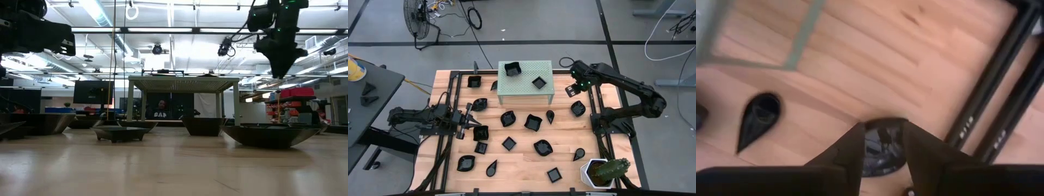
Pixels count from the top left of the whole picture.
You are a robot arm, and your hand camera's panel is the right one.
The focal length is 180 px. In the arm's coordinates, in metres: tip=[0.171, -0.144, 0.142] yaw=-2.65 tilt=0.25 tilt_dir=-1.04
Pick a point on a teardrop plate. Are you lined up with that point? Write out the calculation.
Teardrop plate: at (758, 120)
Spot straight below the gripper: (877, 100)
Error right in the picture ~ -0.169 m
Error up in the picture ~ -0.027 m
Picture right, in the arm's axes = (cos(yaw), sin(yaw)) = (cos(-2.65), sin(-2.65)) = (-0.882, -0.472)
Picture up, in the arm's axes = (-sin(yaw), cos(yaw)) = (0.472, -0.882)
Move = error right * picture right + error up * picture up = -0.169 * (-0.882, -0.472) + (-0.027) * (0.472, -0.882) = (0.136, 0.104) m
Goal = tip + move = (0.171, -0.144) + (0.136, 0.104) = (0.307, -0.040) m
Distance to move = sqrt(0.136**2 + 0.104**2) = 0.171 m
Lined up (within 0.02 m)? 0.171 >= 0.02, so no
